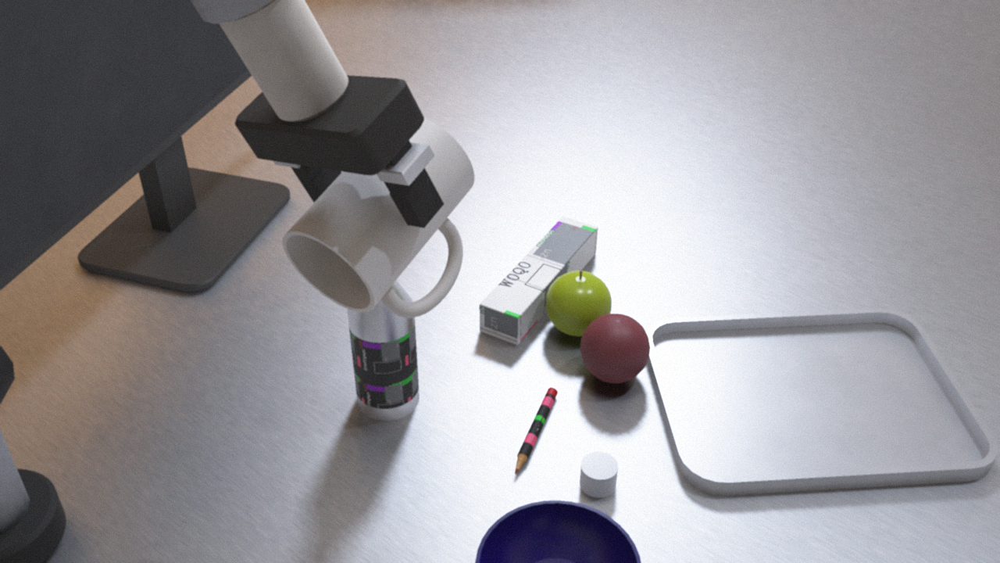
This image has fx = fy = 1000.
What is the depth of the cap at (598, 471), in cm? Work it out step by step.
Real span ≈ 3.8 cm
Endpoints: (597, 496), (600, 451)
Span in the image = √((600 - 597)² + (496 - 451)²) = 45 px
Distance = focal length × real span / span in the image = 1000 × 3.8 / 45 = 84.4 cm
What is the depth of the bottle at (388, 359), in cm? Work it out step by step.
Real span ≈ 5.6 cm
Endpoints: (353, 363), (416, 356)
Span in the image = √((416 - 353)² + (363 - 356)²) = 63 px
Distance = focal length × real span / span in the image = 1000 × 5.6 / 63 = 88.9 cm
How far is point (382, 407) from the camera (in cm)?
91.1
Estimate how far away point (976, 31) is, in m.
1.641
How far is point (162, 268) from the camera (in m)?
1.091
